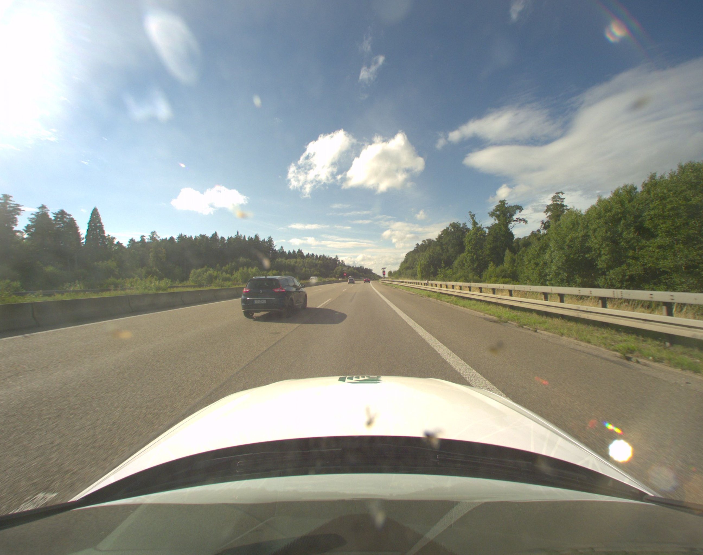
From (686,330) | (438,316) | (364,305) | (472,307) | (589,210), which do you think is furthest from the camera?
(589,210)

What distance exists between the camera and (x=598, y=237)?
21.5 meters

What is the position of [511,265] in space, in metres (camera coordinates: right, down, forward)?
(38.31, -2.55, 65.11)

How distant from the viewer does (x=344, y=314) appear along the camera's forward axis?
36.7 feet

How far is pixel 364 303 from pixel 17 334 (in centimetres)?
1307

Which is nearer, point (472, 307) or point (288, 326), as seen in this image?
point (288, 326)

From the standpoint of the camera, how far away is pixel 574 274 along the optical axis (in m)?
24.0

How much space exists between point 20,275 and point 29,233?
81.9 feet

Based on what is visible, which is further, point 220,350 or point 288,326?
point 288,326

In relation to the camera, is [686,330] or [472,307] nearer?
[686,330]

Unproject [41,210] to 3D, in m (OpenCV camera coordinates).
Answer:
(-76.37, -15.70, 63.76)

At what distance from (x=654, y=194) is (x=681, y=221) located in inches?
133

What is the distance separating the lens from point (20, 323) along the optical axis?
823cm

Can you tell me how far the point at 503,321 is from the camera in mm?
8954

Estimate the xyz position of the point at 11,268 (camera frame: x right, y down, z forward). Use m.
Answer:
(-62.75, -1.39, 47.85)

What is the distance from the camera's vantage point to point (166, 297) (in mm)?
14592

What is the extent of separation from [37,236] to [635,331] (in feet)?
332

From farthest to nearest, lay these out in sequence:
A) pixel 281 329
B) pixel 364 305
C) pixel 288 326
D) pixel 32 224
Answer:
pixel 32 224, pixel 364 305, pixel 288 326, pixel 281 329

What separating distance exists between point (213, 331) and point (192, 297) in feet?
35.8

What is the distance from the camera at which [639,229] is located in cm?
2159

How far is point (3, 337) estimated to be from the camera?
7.26 meters

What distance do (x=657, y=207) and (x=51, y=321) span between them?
112 ft

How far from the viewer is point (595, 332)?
6192 mm
